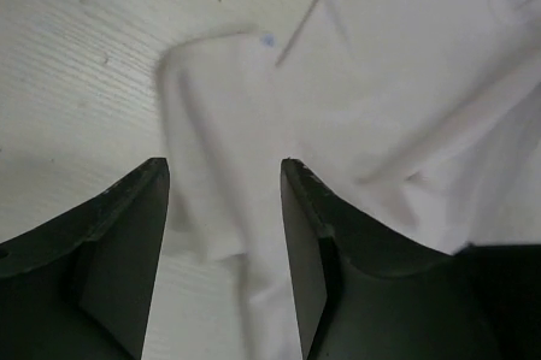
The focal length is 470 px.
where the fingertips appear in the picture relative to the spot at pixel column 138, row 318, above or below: above
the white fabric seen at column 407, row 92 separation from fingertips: 0.21 m
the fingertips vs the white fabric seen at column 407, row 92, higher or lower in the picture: lower
